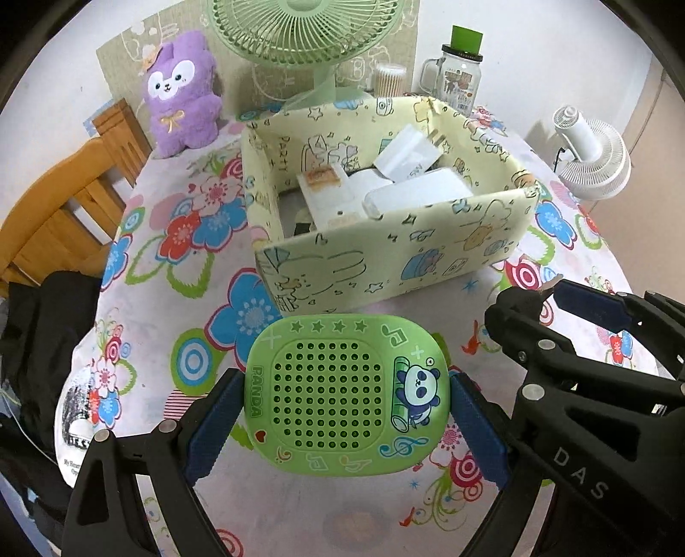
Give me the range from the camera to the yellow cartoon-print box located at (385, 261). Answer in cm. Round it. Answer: Approx. 15 centimetres
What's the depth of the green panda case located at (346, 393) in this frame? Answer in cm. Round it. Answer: Approx. 11 centimetres
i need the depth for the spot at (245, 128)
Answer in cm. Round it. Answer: Approx. 17 centimetres
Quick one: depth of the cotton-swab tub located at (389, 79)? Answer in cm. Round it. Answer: Approx. 34 centimetres
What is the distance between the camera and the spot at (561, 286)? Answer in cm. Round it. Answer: Approx. 12 centimetres
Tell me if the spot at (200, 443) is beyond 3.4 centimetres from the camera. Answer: Yes
